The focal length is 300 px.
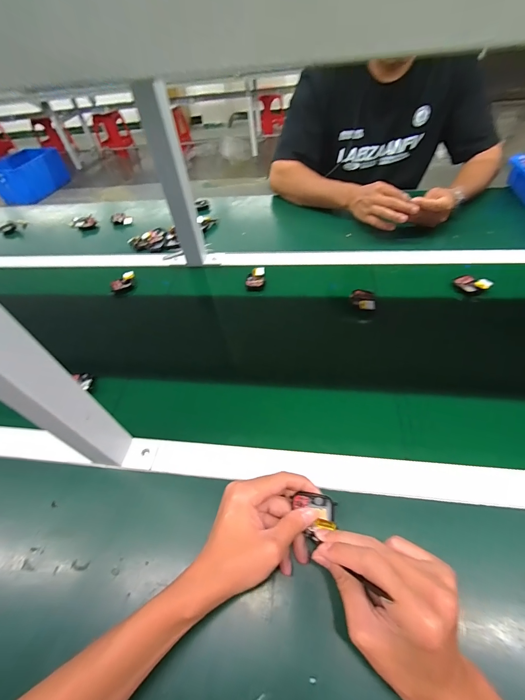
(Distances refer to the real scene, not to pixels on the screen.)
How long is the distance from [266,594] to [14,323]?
334 mm

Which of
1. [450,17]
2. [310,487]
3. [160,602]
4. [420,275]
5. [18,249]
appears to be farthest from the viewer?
[450,17]

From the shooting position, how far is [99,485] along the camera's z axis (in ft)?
1.285

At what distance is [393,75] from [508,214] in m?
0.412

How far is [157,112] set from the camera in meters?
0.461

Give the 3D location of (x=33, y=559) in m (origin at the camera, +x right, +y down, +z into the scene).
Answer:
(-0.253, 0.231, 0.334)

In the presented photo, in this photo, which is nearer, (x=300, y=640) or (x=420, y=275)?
(x=300, y=640)

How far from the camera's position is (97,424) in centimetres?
34.5

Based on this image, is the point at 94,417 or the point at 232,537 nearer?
the point at 232,537

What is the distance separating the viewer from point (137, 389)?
48.8cm

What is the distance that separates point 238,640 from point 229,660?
15mm

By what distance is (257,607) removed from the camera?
29.1cm

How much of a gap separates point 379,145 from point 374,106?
8.3 centimetres

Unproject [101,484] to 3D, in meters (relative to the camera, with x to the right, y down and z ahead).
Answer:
(-0.209, 0.175, 0.393)

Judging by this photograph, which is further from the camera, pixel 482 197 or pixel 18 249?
pixel 18 249

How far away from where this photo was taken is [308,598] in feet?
0.961

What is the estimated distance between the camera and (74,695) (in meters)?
0.223

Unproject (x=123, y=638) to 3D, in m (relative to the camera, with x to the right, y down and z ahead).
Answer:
(-0.109, 0.226, 0.238)

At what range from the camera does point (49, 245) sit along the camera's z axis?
2.997 ft

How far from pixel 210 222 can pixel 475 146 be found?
0.689 metres

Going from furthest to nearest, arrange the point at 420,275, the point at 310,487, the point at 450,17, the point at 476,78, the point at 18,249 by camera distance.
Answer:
the point at 450,17
the point at 18,249
the point at 476,78
the point at 420,275
the point at 310,487

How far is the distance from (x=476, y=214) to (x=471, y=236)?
9.8 cm

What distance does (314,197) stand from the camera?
2.432 feet
